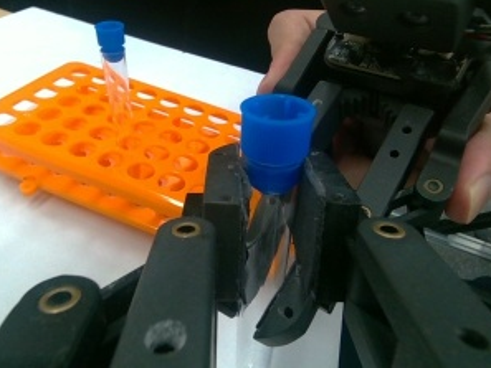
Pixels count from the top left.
1. Does the blue cap at (x=270, y=170) miss out on being the less distant of it and the blue-capped tube at (x=109, y=28) from the lens?
No
2. If the blue-capped tube at (x=109, y=28) were picked up and set down right beside the blue cap at (x=270, y=170), would it have moved mostly away from the camera or toward the camera?
Toward the camera
3. Wedging a spacer between the blue cap at (x=270, y=170) and the blue-capped tube at (x=109, y=28), should it be placed just right or left of the blue-capped tube at (x=109, y=28) in the image?
Right
4. If I stand where the camera is, which way do I move my hand to go from the blue cap at (x=270, y=170) to the blue-capped tube at (x=109, y=28), right or left?
Left
5. With 12 o'clock as straight ahead, which is closer to the direction of the orange rack at (x=119, y=165) for a viewer at the camera looking where it looks: 9 o'clock or 3 o'clock?
9 o'clock
